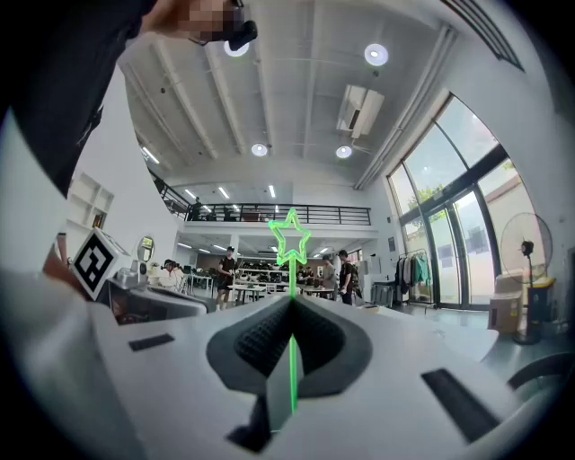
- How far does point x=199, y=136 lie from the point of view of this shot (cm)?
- 496.3 cm
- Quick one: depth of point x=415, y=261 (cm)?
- 266.4 cm
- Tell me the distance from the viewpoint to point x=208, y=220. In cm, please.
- 571.2 cm
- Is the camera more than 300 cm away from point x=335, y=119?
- Yes
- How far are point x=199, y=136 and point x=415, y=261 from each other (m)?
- 9.464 m
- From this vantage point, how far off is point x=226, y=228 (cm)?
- 505.6 cm
